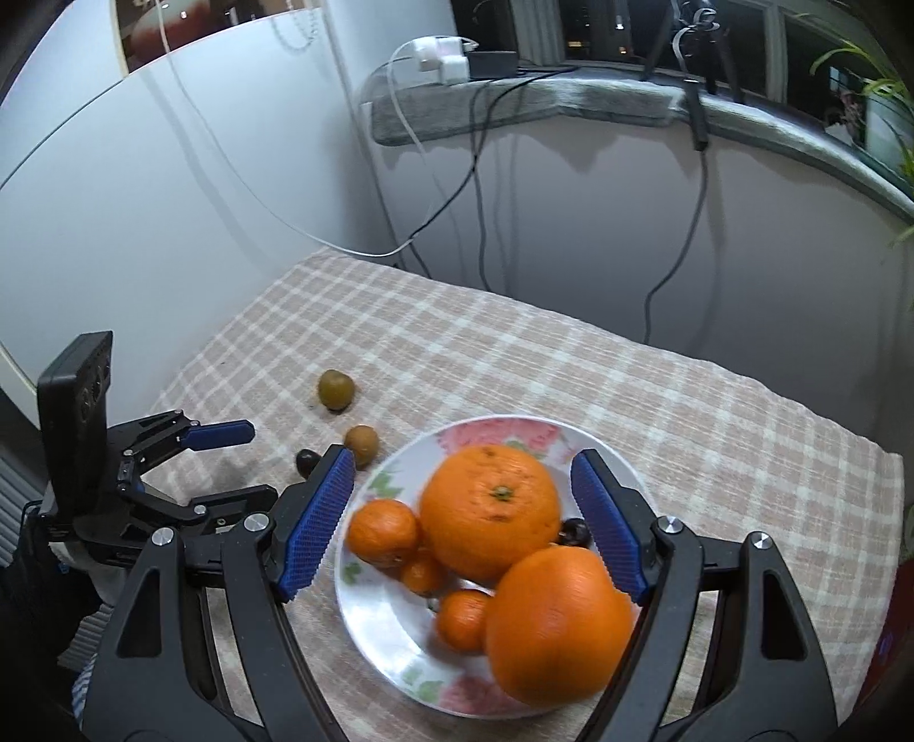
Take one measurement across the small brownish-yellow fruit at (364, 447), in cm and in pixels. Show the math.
Physical span ≈ 2.6 cm
Opposite edges: (353, 427), (372, 460)
Apparent span = √((372 - 353)² + (460 - 427)²) = 38 px
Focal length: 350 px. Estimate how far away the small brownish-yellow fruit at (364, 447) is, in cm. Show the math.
Depth = focal length × physical span / apparent span = 350 × 2.6 / 38 = 23.9 cm
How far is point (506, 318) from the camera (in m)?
0.32
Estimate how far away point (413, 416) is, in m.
0.27
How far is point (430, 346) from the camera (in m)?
0.31
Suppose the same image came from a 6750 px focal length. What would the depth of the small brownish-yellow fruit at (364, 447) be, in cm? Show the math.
Depth = focal length × physical span / apparent span = 6750 × 2.6 / 38 = 461.8 cm
